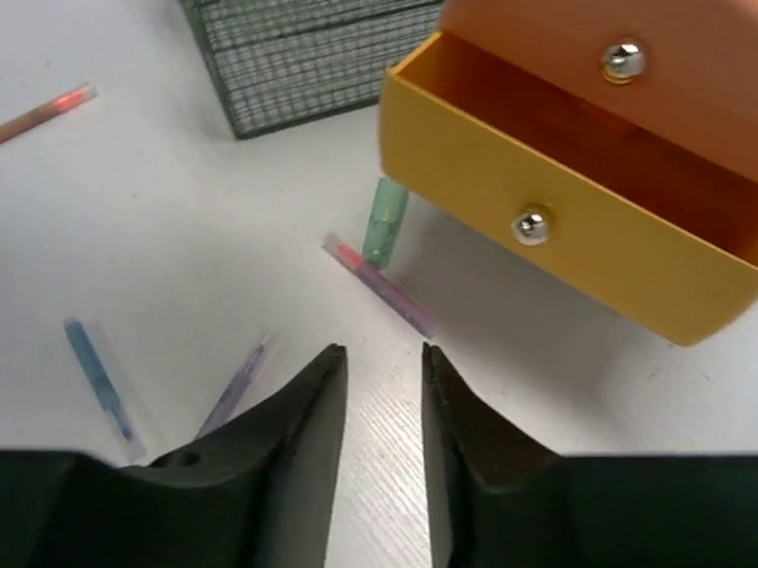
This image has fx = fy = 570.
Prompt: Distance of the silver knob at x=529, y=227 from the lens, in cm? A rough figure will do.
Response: 30 centimetres.

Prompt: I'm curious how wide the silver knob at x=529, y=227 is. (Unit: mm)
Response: 20 millimetres.

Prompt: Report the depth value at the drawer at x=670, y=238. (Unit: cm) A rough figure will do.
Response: 27 centimetres.

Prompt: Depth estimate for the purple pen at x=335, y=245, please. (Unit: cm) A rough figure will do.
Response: 46 centimetres.

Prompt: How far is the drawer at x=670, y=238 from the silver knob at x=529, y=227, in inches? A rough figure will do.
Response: 3 inches.

